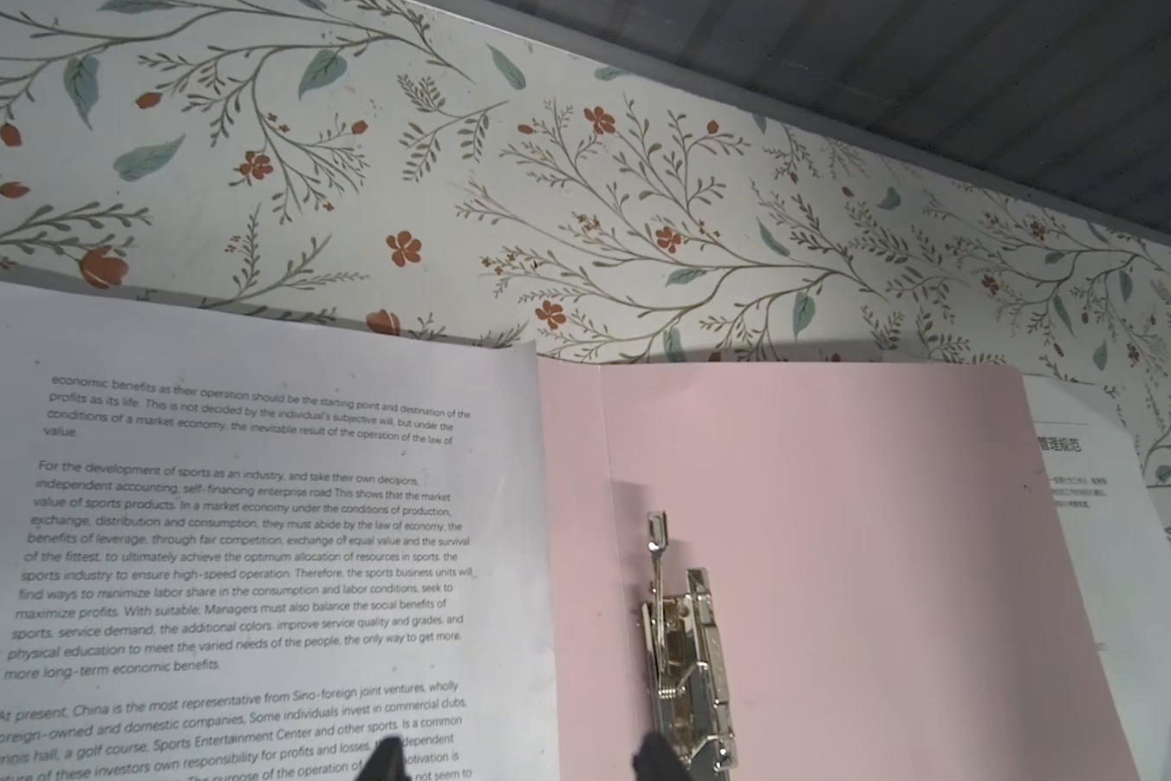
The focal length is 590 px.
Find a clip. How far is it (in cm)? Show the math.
Position in the image: (681, 662)
Opposite edges: (650, 677), (724, 667)
Size in the image = √((724 - 650)² + (677 - 667)²) = 75 px
Physical size ≈ 3.0 cm
Depth = focal length · physical size / size in the image = 590 · 3.0 / 75 = 23.6 cm
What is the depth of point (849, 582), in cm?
28.7
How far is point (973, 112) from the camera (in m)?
0.436
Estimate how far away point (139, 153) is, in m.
0.242
